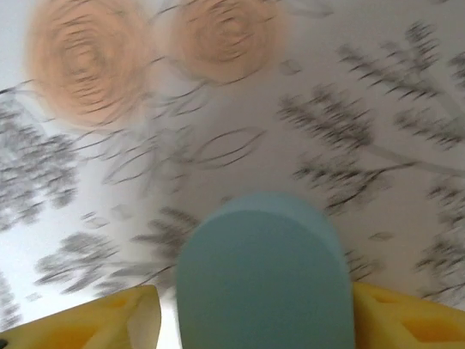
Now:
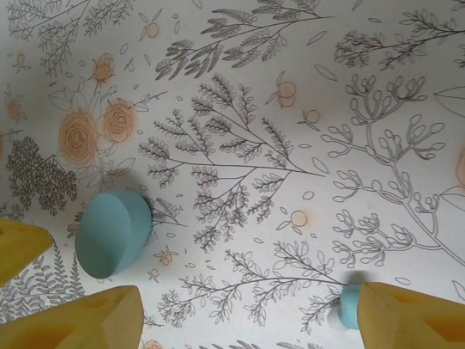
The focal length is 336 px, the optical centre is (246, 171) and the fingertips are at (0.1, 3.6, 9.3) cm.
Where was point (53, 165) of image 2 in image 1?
[8, 114]
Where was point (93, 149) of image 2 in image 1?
[136, 90]
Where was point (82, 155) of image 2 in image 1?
[99, 101]
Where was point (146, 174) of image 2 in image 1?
[291, 174]
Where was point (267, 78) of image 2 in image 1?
out of view
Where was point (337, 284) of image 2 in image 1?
out of view
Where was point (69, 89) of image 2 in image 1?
out of view
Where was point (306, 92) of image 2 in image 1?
out of view
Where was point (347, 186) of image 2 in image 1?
out of view
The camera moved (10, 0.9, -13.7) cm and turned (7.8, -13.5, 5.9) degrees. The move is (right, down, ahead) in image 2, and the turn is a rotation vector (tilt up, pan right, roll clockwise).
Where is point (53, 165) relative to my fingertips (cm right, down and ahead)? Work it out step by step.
Same point in image 1: (8, 114)
Lens distortion: small
With the camera's turn undone = (8, 114) rotated by (-7.8, 13.5, -5.9) degrees = (111, 182)
Shift in x = 111 - 53 = 58 px
Pixels from centre = 111 - 246 = -135 px
Depth = (focal length * move right - pixels from centre * move ahead) / shift = (336 * 10 - (-135) * (-13.7)) / 58 = (3360 - 1849.5) / 58 = 1510.5 / 58 = 26.0 cm
Right of the camera ~ -15.1 cm
Down from the camera ~ -0.5 cm
Offset = (right, down, depth) - fingertips = (-15.1, -0.5, 26.0) - (0.1, 3.6, 9.3) = (-15.2, -4.1, 16.7) cm
Is that point where the fingertips would close? no
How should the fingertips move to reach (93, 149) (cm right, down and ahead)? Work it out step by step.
Same point in image 1: (136, 90)
Lens distortion: small
With the camera's turn undone = (136, 90) rotated by (-7.8, 13.5, -5.9) degrees = (215, 147)
Shift in x = 215 - 93 = 122 px
Pixels from centre = 215 - 246 = -31 px
Depth = (focal length * move right - pixels from centre * move ahead) / shift = (336 * 10 - (-31) * (-13.7)) / 122 = (3360 - 424.7) / 122 = 2935.3 / 122 = 24.1 cm
Right of the camera = (x - centre x) * depth / focal length = (93 - 246) * 24.1 / 336 = -11.0 cm
Down from the camera = (y - centre y) * depth / focal length = (149 - 171) * 24.1 / 336 = -1.6 cm
Offset = (right, down, depth) - fingertips = (-11.0, -1.6, 24.1) - (0.1, 3.6, 9.3) = (-11.1, -5.2, 14.8) cm
Is that point where the fingertips would close? no
